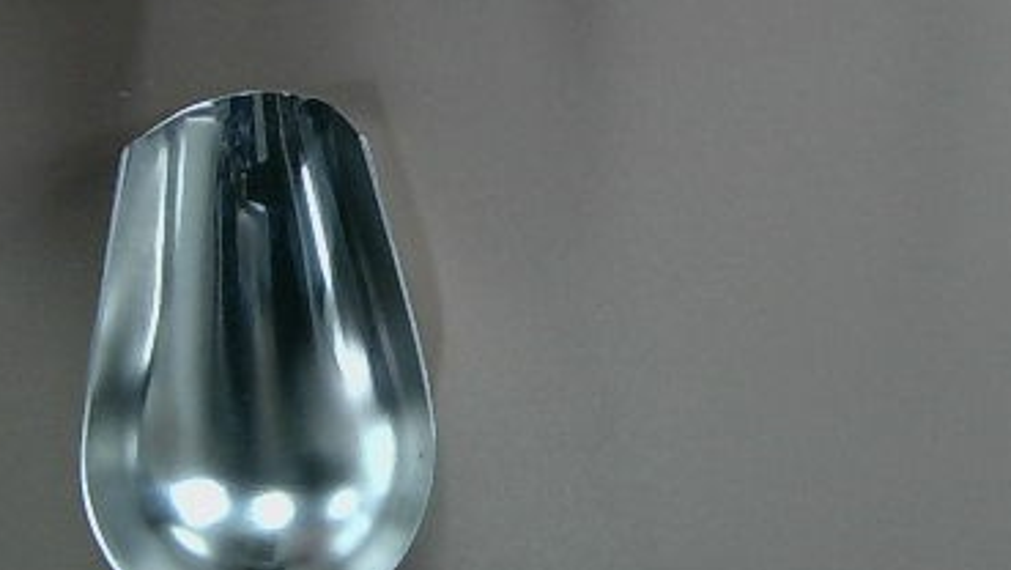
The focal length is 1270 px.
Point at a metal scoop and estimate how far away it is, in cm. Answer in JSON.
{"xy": [256, 420], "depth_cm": 35.2}
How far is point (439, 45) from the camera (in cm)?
37.5
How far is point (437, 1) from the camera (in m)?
0.373
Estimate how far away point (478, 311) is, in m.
0.383
